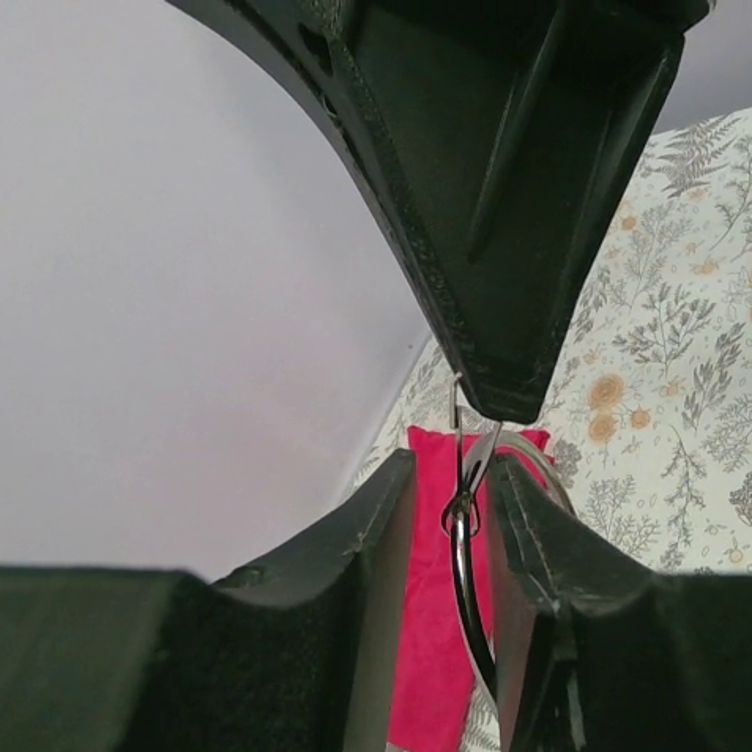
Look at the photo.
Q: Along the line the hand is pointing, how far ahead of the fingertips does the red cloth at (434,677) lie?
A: Looks like 6.4 centimeters.
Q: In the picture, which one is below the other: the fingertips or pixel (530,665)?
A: In the picture, pixel (530,665) is below the fingertips.
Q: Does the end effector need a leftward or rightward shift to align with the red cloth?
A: Looks like left.
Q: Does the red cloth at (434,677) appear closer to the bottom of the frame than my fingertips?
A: Yes.
